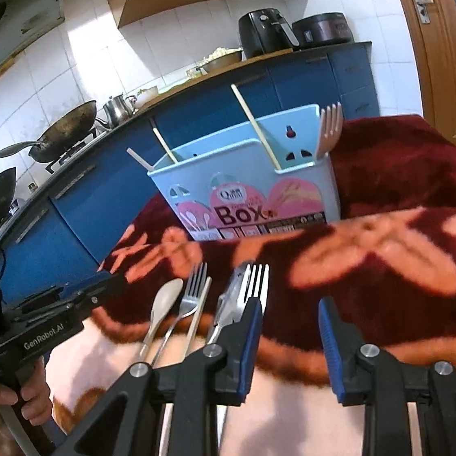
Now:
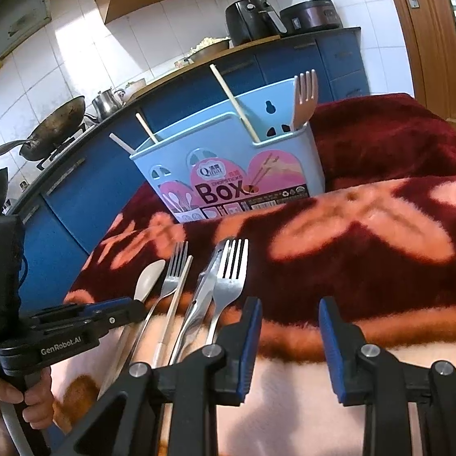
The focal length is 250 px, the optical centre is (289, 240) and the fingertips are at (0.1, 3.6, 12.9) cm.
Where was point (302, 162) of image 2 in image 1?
[321, 190]
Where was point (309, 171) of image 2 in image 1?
[328, 199]
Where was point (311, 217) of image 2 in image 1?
[329, 246]
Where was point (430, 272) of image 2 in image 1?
[441, 304]
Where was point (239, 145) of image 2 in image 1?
[261, 171]
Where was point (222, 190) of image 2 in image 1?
[241, 213]
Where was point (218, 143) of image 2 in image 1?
[240, 168]
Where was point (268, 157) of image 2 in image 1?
[289, 185]
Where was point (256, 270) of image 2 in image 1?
[276, 296]
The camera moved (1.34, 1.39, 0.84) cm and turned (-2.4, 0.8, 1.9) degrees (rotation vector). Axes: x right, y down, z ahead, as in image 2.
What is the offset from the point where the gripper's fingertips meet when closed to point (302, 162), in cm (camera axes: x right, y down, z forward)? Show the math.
In image 1: (321, 190)
Lens distortion: too large to triangulate
Estimated depth ≈ 21.6 cm
Right of the camera ≈ 1.2 cm
Down from the camera ≈ -7.0 cm
Offset = (right, down, depth) - fingertips = (1.2, -7.0, 21.6) - (0.1, 3.6, 12.9) = (1.1, -10.6, 8.7) cm
Would the fingertips close on that exact spot? no
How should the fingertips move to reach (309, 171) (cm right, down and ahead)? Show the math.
In image 1: (328, 199)
Lens distortion: too large to triangulate
Estimated depth ≈ 22.5 cm
Right of the camera ≈ 1.9 cm
Down from the camera ≈ -6.5 cm
Offset = (right, down, depth) - fingertips = (1.9, -6.5, 22.5) - (0.1, 3.6, 12.9) = (1.8, -10.1, 9.6) cm
Would the fingertips close on that exact spot? no
